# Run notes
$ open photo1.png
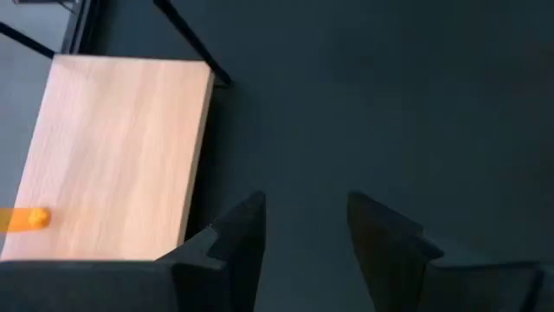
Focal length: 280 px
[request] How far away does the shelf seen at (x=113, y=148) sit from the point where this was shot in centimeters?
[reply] 28.0 cm
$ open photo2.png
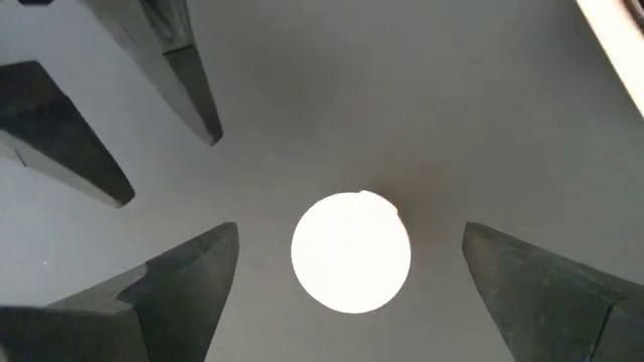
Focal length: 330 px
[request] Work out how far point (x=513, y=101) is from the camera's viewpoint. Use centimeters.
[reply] 16.8 cm
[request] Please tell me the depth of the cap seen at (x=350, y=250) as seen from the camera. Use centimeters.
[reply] 12.4 cm
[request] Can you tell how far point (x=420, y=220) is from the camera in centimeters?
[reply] 18.0 cm
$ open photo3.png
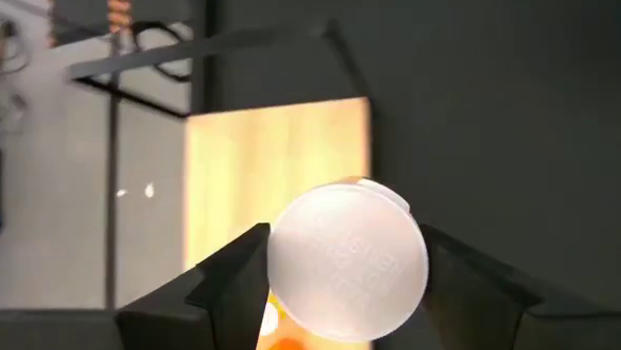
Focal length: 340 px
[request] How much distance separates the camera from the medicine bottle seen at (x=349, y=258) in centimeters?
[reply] 9.3 cm
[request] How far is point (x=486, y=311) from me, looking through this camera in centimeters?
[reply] 7.0 cm
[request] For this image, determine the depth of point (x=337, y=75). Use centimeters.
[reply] 36.8 cm
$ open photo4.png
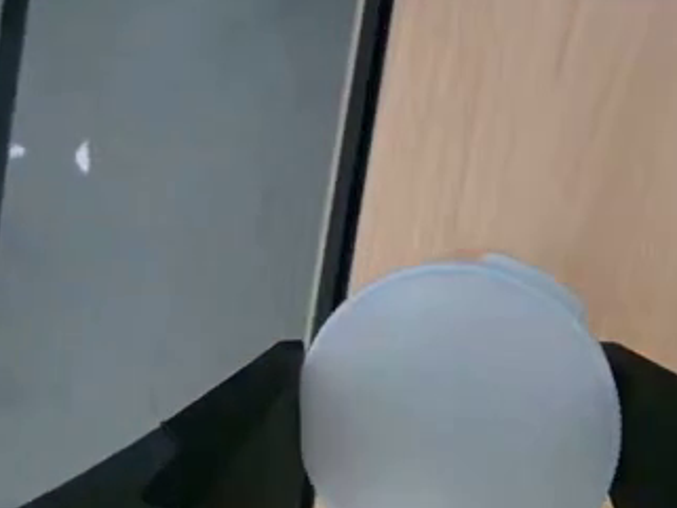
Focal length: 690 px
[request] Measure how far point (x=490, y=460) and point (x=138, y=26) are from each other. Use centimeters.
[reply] 130.0 cm
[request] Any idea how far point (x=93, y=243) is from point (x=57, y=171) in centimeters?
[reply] 17.6 cm
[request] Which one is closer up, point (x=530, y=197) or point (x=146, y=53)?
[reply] point (x=530, y=197)
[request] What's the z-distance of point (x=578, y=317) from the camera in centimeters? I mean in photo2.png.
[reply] 6.4 cm
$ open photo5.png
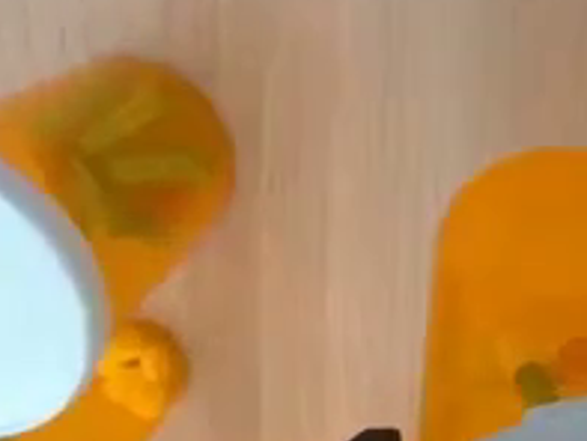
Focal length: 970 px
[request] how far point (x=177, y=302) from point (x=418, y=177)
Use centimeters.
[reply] 6.0 cm
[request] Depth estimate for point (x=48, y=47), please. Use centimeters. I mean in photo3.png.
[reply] 186.5 cm
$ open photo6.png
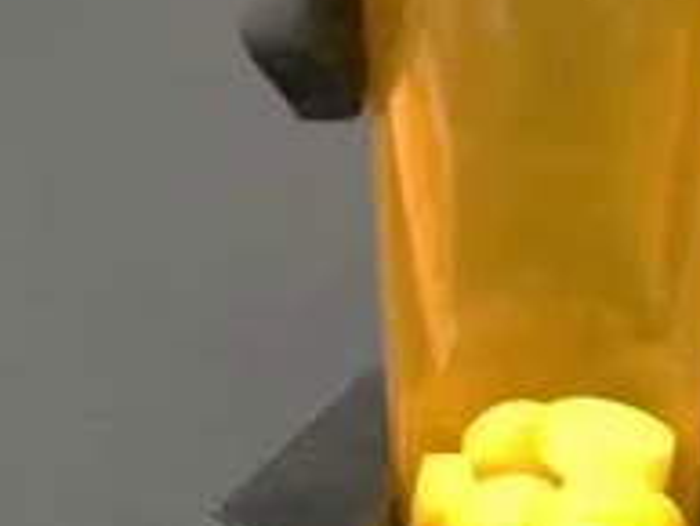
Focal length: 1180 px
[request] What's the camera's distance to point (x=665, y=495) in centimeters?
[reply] 7.7 cm
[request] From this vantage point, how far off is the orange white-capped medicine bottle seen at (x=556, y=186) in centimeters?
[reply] 7.0 cm
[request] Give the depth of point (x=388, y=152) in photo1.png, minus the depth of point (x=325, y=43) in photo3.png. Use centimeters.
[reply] -10.6 cm
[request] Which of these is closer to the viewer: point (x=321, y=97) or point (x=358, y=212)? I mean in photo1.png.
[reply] point (x=358, y=212)
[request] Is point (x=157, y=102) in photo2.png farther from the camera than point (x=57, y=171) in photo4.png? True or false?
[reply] false
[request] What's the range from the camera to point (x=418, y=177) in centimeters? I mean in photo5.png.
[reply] 18.7 cm
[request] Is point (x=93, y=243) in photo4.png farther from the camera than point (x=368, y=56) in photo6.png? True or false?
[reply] true
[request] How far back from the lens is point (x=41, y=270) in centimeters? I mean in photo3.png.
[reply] 173.1 cm
